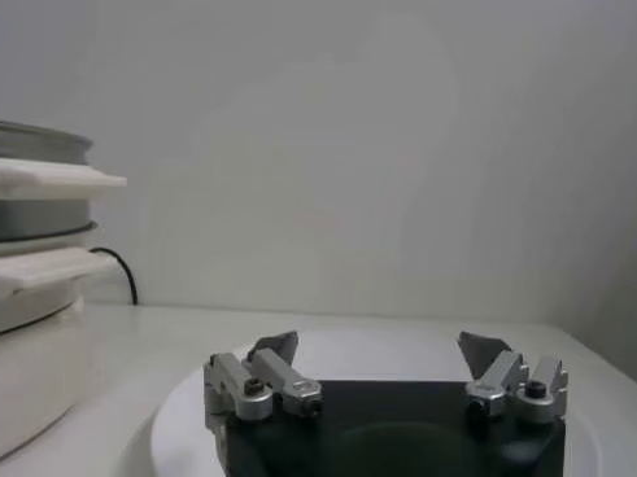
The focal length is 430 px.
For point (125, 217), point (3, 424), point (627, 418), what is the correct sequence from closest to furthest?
1. point (3, 424)
2. point (627, 418)
3. point (125, 217)

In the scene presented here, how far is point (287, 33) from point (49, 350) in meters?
0.482

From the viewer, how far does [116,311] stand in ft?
2.113

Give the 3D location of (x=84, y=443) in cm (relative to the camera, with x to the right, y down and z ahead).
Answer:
(-16.9, 15.0, 32.5)

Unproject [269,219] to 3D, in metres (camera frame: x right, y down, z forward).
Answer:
(-0.071, -0.028, 0.641)

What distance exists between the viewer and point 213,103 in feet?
2.045

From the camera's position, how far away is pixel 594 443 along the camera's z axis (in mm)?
277

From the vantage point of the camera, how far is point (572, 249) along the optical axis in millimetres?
613

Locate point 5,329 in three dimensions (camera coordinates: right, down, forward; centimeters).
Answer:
(-20.6, 6.1, 30.1)

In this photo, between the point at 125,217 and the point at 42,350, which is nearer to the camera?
the point at 42,350

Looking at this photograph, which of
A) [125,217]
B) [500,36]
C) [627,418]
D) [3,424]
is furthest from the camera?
[125,217]

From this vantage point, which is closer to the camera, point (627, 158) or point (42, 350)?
point (42, 350)

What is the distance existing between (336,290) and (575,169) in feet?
1.315

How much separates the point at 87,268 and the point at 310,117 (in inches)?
15.18

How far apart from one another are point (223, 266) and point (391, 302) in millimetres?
260

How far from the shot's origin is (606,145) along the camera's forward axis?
0.586m

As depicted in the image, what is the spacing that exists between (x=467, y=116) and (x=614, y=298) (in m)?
0.368

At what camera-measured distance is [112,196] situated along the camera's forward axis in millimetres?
656

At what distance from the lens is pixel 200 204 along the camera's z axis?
0.646 m

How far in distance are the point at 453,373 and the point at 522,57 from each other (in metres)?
0.450

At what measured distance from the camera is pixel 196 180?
64.1 cm

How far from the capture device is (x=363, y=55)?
596mm
